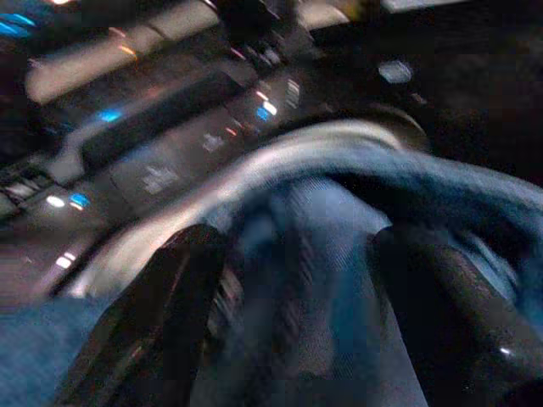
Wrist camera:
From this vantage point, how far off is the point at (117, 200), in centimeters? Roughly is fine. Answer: 41 cm
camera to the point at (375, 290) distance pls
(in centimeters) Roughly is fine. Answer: 10 cm
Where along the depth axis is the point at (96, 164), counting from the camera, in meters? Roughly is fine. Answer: 0.40 m
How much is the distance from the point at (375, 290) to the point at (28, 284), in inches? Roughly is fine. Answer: 13 in
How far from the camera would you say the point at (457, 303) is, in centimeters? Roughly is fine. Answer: 6 cm
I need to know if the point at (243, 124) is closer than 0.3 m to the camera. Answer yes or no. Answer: No
